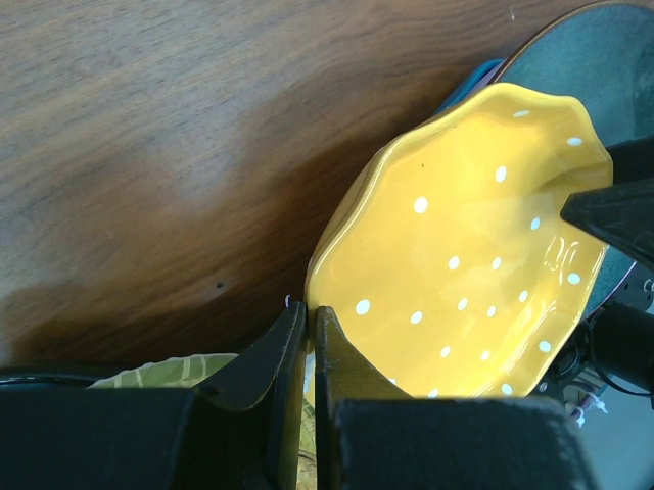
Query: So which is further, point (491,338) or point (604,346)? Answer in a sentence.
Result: Point (604,346) is more distant.
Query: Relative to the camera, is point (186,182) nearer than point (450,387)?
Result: yes
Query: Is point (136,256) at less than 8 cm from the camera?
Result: no
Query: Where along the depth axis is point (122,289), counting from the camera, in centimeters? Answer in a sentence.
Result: I'd estimate 17.7 cm.
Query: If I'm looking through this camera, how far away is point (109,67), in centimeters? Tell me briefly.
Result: Close to 15.5 cm.
